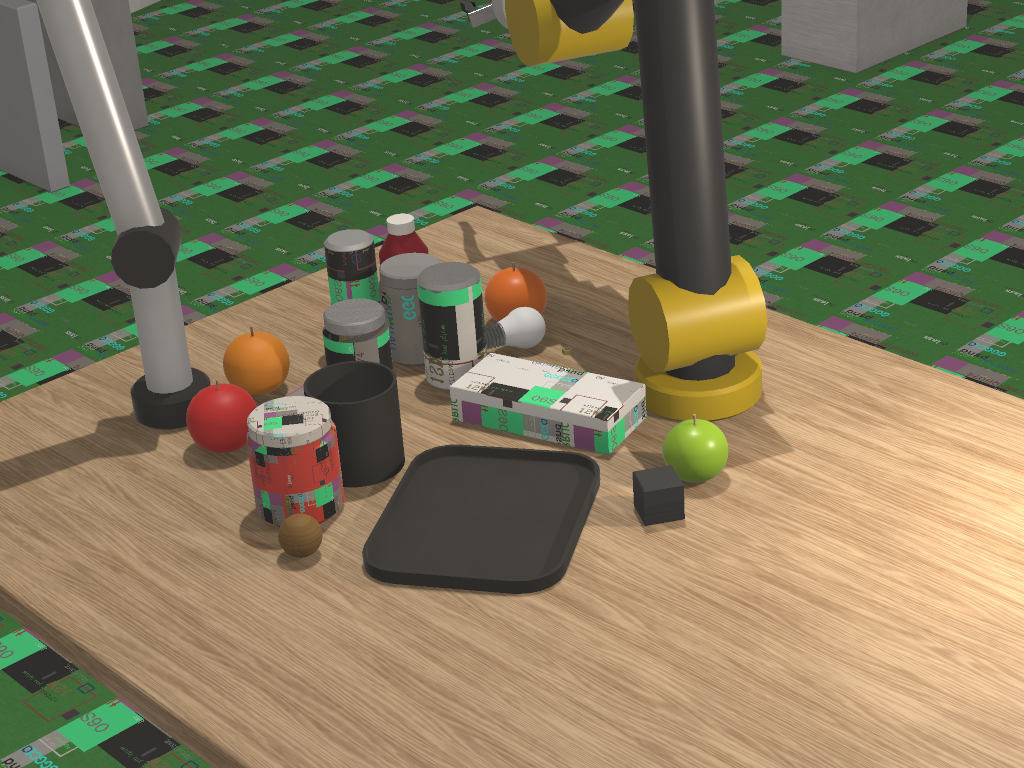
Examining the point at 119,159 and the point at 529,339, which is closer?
the point at 119,159

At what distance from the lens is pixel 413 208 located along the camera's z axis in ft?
14.26

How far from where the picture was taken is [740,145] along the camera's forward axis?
4.56m

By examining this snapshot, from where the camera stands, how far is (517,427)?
193.5cm

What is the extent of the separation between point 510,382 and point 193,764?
3.139 ft

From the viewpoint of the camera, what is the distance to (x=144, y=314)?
195.3cm

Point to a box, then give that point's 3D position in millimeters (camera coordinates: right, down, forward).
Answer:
(549, 402), at (37, 18, 1911)

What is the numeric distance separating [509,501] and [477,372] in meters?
0.20

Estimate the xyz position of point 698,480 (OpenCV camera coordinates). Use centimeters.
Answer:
(17.4, 9.0, 181.6)

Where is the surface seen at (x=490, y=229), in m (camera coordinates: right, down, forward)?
(-0.027, -0.191, 2.407)

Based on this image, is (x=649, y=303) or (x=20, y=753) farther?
(x=20, y=753)

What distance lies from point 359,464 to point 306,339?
1.125 ft

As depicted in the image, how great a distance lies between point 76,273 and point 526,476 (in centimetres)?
249.4

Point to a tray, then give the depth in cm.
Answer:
[483, 519], 179.4 cm

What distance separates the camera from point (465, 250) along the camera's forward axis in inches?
92.70

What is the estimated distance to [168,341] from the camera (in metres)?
1.97

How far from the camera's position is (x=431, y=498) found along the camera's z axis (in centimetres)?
183.4

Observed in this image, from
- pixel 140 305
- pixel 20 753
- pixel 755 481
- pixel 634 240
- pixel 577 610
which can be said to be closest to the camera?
pixel 577 610

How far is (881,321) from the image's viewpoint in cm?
369.1
